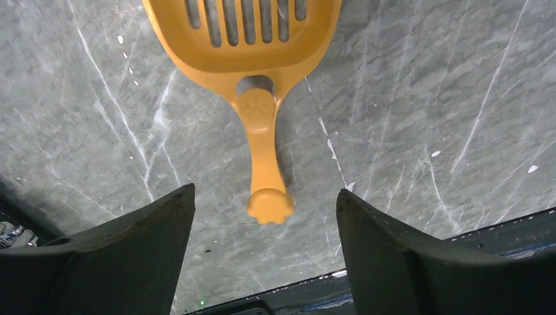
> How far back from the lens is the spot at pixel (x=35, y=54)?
18.4 cm
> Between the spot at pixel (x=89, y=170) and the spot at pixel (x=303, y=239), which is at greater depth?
the spot at pixel (x=303, y=239)
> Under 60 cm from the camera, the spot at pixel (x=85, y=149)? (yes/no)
yes
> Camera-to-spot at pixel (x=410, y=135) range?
23.9 cm
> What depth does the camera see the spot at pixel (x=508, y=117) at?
23.4 cm
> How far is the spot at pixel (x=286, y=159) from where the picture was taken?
24.5 cm
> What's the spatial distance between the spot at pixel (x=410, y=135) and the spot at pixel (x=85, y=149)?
26.9 cm
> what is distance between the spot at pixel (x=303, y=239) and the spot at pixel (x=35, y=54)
27.5 cm
